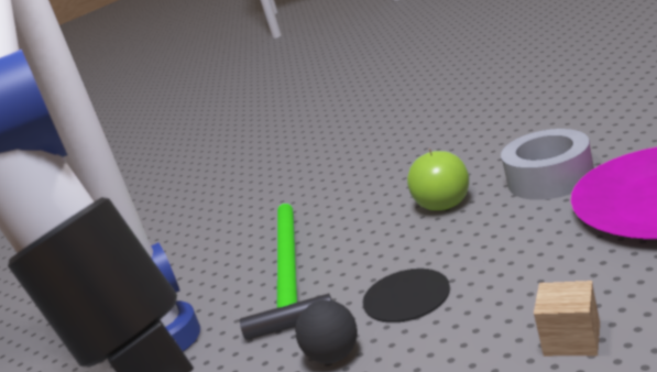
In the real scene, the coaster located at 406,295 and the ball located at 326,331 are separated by 14.3 cm, point to point.
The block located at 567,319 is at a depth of 75.8 cm.
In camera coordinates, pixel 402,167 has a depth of 128.1 cm.
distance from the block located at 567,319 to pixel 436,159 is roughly 37.1 cm
